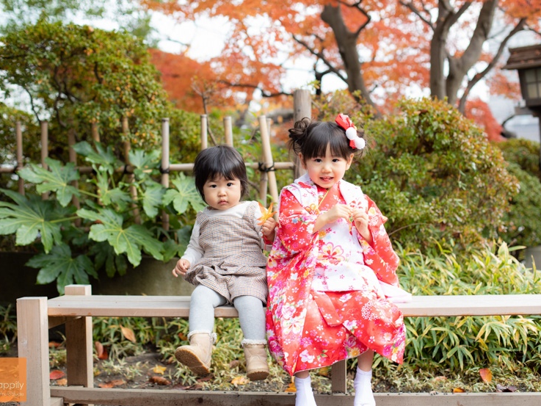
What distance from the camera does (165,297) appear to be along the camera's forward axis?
2669 mm

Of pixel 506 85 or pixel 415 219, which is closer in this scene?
pixel 415 219

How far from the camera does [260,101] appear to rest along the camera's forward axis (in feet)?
30.9

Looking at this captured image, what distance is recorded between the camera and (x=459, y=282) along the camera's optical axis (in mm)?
3316

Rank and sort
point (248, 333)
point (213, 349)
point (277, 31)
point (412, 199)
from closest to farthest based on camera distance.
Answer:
point (248, 333) → point (213, 349) → point (412, 199) → point (277, 31)

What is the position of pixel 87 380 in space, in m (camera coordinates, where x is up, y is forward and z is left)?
(-1.02, 2.74, 1.05)

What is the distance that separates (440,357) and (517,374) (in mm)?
473

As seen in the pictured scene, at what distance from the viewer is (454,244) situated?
12.7ft

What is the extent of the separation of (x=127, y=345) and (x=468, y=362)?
2.43 meters

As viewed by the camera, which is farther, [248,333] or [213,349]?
[213,349]

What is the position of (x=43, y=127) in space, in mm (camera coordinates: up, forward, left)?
(676, 4265, 2027)

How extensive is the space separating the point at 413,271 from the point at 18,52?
3.89 meters

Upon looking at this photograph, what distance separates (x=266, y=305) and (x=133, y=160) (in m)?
2.06

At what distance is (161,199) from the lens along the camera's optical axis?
365cm

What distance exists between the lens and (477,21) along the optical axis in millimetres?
7239

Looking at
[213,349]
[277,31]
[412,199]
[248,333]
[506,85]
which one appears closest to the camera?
[248,333]

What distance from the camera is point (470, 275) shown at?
352 centimetres

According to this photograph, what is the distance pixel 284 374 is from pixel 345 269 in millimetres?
1295

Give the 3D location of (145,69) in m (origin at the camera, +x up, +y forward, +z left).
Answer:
(1.23, 4.35, 1.14)

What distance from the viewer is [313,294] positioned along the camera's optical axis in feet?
7.30

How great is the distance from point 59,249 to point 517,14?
24.2ft

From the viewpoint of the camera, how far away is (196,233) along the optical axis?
8.74 ft

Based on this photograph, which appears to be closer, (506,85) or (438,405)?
(438,405)
